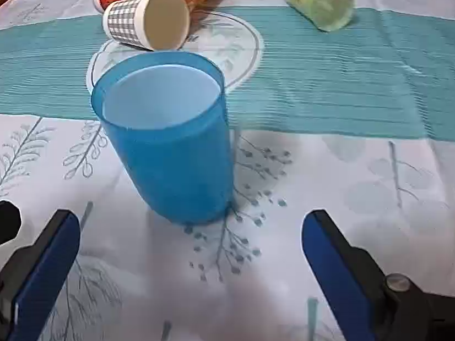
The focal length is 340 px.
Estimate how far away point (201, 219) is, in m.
0.210
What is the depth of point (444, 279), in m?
0.148
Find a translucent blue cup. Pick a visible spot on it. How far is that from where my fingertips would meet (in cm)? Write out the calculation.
Where the fingertips would meet: at (193, 215), depth ≈ 12.9 cm
Translucent blue cup: at (160, 104), depth ≈ 16.9 cm
Forward = object depth − fingertip depth = 16.9 − 12.9 = 4.0 cm
Right of the fingertips ≈ -1.6 cm
Down from the fingertips ≈ -4.5 cm
Total distance = √(forward² + right² + down²) = √(4.0² + (-1.6)² + (-4.5)²) = 6.2 cm
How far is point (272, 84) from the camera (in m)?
0.307
